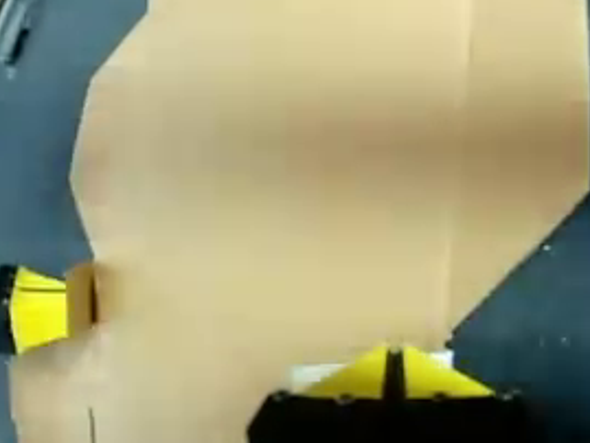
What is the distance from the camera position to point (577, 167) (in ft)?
0.331

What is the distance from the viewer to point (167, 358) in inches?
7.42

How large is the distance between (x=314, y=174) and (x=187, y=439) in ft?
0.409

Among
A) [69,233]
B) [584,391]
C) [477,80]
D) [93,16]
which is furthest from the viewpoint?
[93,16]

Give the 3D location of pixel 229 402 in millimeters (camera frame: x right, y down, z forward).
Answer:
(-27, 68, 165)

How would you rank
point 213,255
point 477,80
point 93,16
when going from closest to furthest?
1. point 477,80
2. point 213,255
3. point 93,16

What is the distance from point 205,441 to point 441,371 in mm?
118

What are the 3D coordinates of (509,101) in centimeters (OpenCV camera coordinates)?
(5.9, -3.3, 11.4)

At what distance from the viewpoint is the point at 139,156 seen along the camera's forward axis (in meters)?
0.217

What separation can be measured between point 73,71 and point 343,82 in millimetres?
249

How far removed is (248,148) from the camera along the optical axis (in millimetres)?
172

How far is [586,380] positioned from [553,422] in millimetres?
14

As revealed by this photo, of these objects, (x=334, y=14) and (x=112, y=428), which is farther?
(x=112, y=428)

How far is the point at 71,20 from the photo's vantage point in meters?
0.335

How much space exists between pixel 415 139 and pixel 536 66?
0.042 metres

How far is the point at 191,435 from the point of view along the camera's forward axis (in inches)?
6.95

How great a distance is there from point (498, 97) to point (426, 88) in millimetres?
23

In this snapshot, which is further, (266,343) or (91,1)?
(91,1)

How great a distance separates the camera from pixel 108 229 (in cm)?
22.7

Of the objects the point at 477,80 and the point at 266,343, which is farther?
the point at 266,343

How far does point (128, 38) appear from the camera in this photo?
249 mm

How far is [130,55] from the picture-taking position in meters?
0.242

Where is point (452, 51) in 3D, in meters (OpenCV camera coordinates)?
(0.047, -0.051, 0.126)
